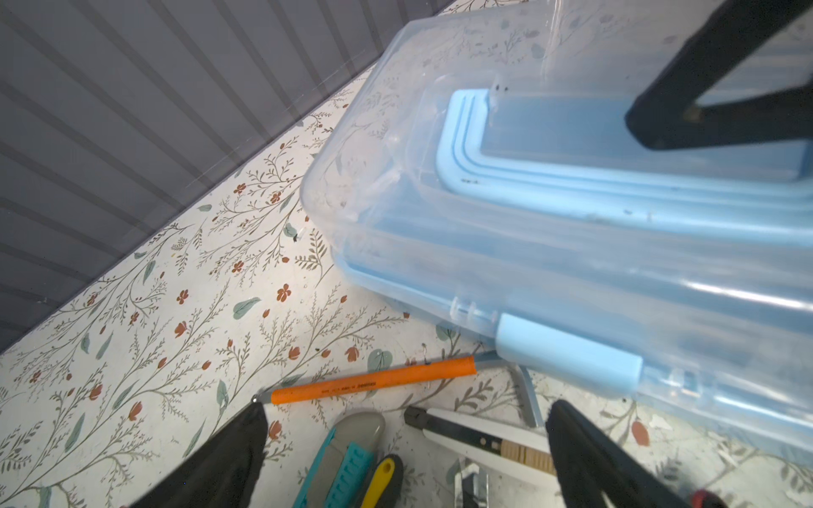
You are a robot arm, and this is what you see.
Operator: Moving from the white knife at pixel (475, 435) to the teal knife at pixel (347, 462), does the horizontal pixel coordinate increase?
Robot: no
Operator: From the camera's viewpoint, on which side of the white knife at pixel (475, 435) is the teal knife at pixel (347, 462) not located: right or left?
Robot: right
